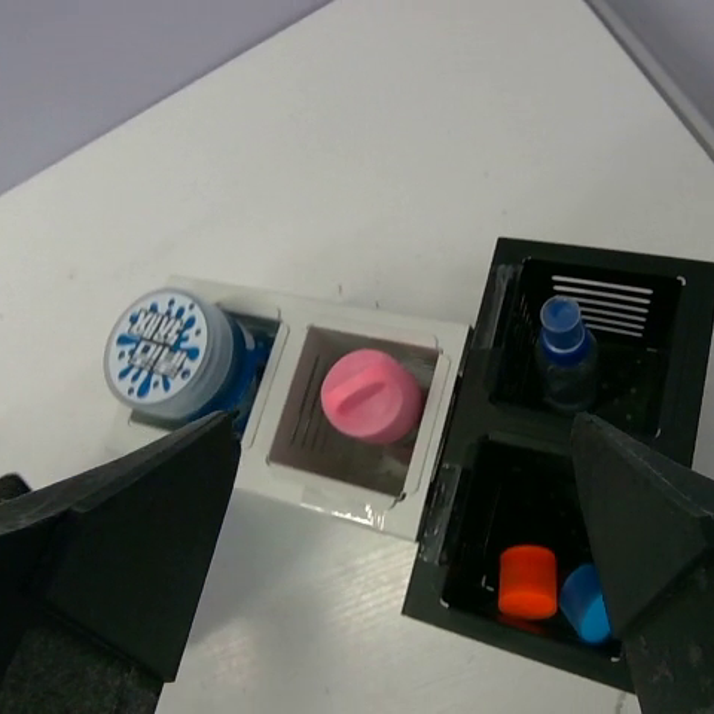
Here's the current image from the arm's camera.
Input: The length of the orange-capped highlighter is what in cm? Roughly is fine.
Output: Roughly 4 centimeters
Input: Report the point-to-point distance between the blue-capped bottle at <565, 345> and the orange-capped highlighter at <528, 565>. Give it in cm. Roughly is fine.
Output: Roughly 10 centimeters
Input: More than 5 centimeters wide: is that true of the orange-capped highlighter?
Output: No
